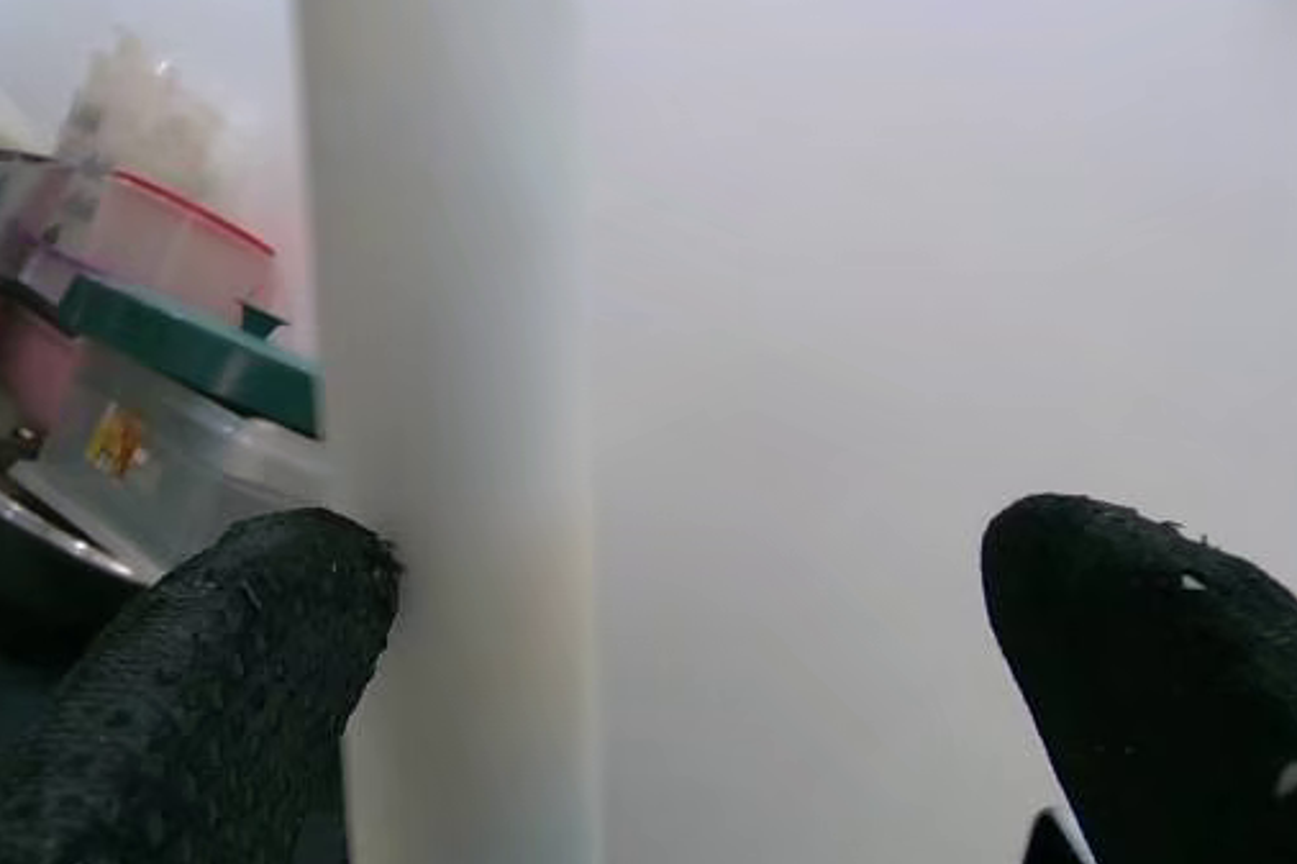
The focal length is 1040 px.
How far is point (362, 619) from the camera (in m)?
0.09
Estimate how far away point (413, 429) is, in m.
0.10
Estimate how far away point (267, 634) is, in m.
0.08
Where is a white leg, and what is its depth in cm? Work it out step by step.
Location: (449, 475)
Endpoints: (330, 451), (589, 444)
Apparent size = √((589 - 330)² + (451 - 444)²) = 259 px
Actual size ≈ 2.7 cm
Distance from the camera = focal length · actual size / apparent size = 1040 · 2.7 / 259 = 10.8 cm
